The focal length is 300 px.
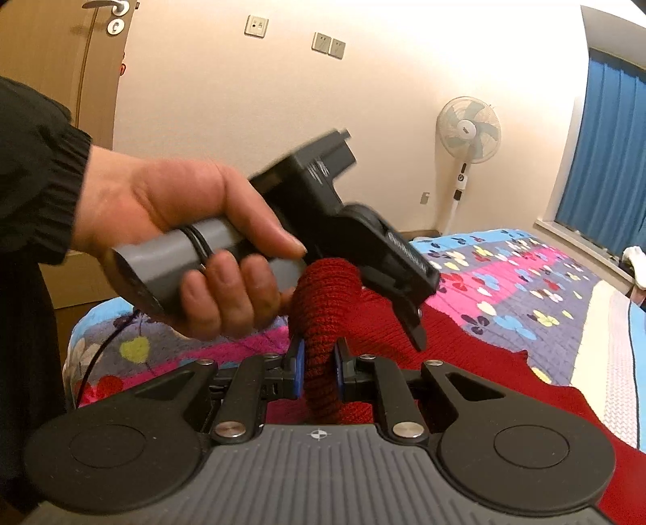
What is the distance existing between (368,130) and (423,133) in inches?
19.28

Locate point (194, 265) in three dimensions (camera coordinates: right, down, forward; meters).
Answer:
(-0.069, -0.003, 0.155)

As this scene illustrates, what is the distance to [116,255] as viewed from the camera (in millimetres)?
134

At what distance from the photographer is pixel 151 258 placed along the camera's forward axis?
13.9 centimetres

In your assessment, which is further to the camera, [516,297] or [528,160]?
[528,160]

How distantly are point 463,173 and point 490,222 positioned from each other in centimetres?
40.2

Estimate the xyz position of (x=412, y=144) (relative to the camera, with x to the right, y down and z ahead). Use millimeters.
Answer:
(567, -772, 1691)

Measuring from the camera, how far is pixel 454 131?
5.394 ft

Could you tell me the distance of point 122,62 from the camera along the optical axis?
2.087 ft

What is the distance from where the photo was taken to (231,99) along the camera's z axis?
3.266ft

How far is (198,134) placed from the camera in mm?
998

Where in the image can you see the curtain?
(605, 154)

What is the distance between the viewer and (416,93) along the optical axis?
148.9cm

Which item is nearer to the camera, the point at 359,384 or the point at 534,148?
the point at 359,384

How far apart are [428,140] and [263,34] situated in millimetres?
1260

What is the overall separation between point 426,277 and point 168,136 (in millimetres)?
1086

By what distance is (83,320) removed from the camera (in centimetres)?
28.0

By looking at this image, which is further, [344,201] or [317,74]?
[344,201]
